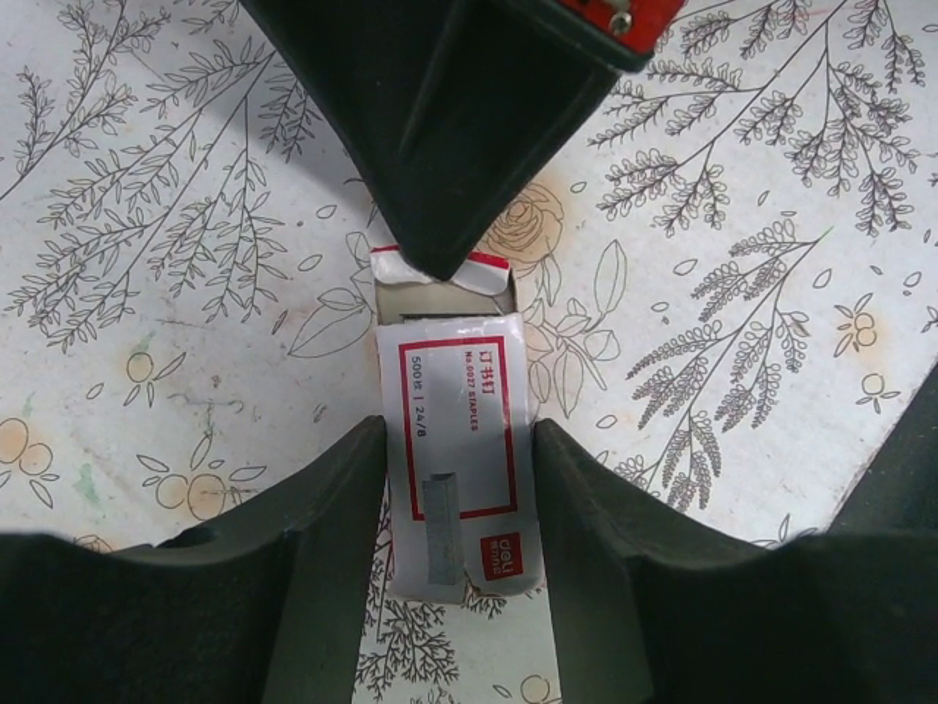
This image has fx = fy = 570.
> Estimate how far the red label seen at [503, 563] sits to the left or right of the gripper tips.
Right 11 mm.
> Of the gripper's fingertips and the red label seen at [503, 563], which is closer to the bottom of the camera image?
The red label seen at [503, 563].
